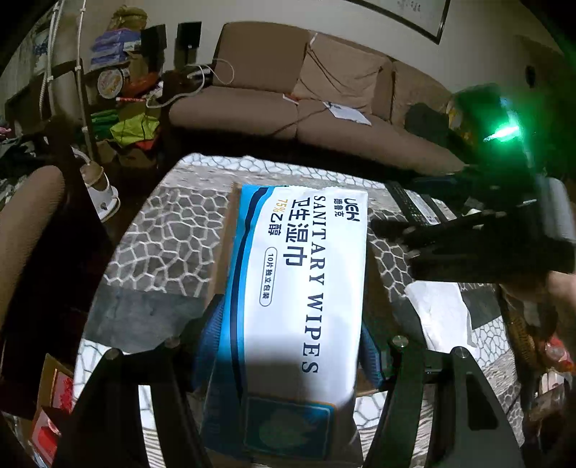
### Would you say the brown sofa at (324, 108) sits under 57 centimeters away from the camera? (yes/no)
no

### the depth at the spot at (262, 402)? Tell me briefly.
7.9 centimeters from the camera.

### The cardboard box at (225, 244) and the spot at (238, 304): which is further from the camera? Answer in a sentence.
The more distant is the cardboard box at (225, 244).

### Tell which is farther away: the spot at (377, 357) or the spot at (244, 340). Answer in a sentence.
The spot at (244, 340) is more distant.

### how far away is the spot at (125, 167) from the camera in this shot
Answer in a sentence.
The spot at (125, 167) sits about 104.8 centimeters away.

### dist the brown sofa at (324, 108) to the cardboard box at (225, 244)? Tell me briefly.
Close to 105.9 centimeters.

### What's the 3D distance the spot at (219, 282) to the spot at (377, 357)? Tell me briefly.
Looks like 13.4 centimeters.

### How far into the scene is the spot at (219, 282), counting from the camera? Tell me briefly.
Maybe 17.1 centimeters.

